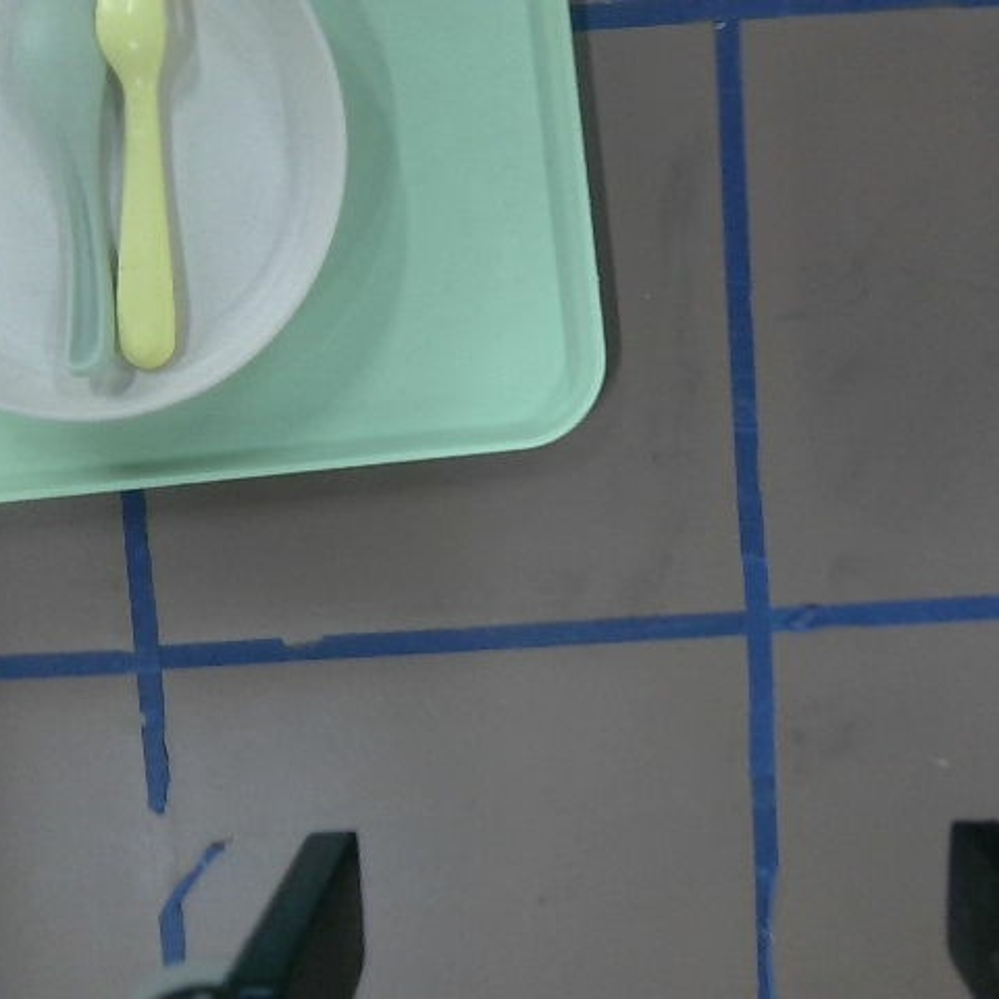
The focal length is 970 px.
Quick sanity check: is the plate located at (254, 109) closer than 0.44 m to the end effector tips? Yes or no?

yes

displacement to the spoon located at (144, 317), fingertip origin, gripper axes

0.176 m left, 0.106 m up, 0.211 m forward

